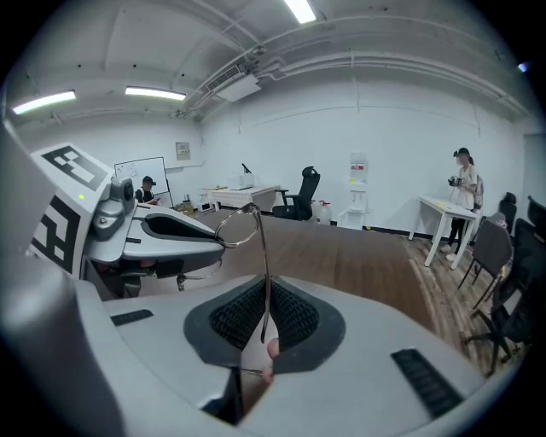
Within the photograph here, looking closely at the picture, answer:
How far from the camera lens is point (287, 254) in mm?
446

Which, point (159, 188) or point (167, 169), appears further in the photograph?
point (167, 169)

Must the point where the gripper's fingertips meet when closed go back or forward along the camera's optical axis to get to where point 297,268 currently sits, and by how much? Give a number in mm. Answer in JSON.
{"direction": "forward", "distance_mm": 270}

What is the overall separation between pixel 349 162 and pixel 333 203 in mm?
735

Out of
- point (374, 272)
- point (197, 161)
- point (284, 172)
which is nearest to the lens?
point (374, 272)

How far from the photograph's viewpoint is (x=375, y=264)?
33.4 centimetres

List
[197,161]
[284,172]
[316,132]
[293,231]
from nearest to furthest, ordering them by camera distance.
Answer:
[293,231] → [316,132] → [284,172] → [197,161]

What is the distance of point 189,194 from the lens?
3.701 meters

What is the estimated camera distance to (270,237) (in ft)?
1.869

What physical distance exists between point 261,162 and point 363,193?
2034 millimetres

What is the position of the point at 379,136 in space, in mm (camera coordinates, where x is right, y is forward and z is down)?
(1666, 1440, -1194)

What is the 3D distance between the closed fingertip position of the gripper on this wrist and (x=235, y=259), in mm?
366

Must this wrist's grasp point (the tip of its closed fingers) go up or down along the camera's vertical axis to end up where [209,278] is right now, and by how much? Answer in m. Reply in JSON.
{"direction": "down", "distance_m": 0.143}

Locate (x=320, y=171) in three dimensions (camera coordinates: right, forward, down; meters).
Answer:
(0.876, 2.103, -0.753)

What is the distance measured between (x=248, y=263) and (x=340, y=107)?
2.548 m

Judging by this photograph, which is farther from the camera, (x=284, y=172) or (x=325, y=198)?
(x=284, y=172)

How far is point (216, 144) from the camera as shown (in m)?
3.286

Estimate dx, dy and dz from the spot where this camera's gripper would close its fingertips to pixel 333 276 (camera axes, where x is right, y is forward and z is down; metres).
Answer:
(0.187, 0.221, 0.123)

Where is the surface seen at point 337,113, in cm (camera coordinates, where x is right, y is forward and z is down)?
(110.3, 165.9, -164.4)

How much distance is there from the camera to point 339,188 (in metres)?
2.007

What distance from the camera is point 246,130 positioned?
2646 millimetres

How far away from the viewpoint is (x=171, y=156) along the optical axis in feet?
9.899

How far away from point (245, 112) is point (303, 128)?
5.007 ft

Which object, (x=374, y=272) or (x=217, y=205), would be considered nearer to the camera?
(x=374, y=272)

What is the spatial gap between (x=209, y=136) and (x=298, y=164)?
295.4cm

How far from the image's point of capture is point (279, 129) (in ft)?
7.416

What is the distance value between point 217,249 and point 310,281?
292mm
